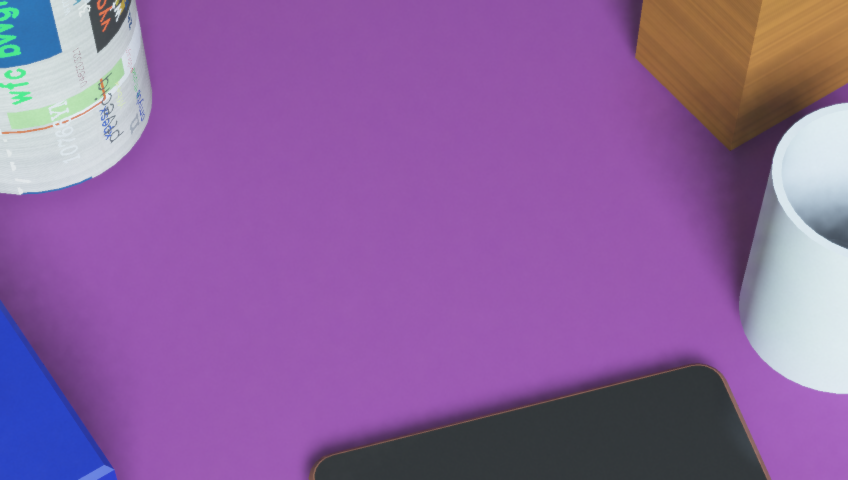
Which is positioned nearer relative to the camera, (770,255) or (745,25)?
(770,255)

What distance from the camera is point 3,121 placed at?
0.637m

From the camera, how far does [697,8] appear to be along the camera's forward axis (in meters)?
0.659

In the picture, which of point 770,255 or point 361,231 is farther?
point 361,231

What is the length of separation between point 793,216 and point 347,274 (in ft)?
0.548

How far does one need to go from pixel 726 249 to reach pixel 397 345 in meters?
0.127

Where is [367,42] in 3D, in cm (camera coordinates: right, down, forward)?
(-2.3, -7.9, 72.3)

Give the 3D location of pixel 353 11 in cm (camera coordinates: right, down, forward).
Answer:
(-2.8, -9.2, 73.3)

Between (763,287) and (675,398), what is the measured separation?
0.048 metres

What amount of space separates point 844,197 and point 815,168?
2.3 centimetres

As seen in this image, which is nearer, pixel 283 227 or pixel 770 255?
pixel 770 255

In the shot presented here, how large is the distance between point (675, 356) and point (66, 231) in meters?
0.226

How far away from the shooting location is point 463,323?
0.644m

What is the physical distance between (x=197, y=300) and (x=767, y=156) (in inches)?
8.72

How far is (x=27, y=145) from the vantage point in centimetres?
64.8

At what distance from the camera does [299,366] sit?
633mm

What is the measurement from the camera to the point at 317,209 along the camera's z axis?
674 mm

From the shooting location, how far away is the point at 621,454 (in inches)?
23.74

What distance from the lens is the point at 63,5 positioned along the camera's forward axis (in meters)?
0.604

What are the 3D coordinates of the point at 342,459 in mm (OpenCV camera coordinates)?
(-27, 73, 602)

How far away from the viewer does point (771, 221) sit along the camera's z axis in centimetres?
59.0
